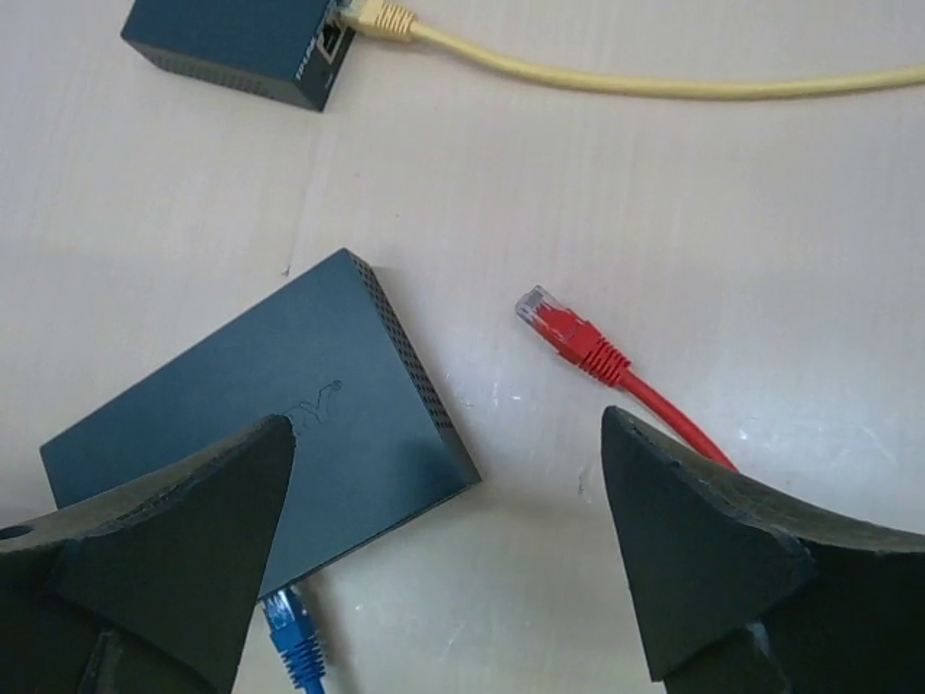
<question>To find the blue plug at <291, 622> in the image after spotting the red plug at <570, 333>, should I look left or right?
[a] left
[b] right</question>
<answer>a</answer>
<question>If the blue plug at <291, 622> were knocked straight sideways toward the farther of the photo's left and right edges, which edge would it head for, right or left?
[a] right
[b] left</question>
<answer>a</answer>
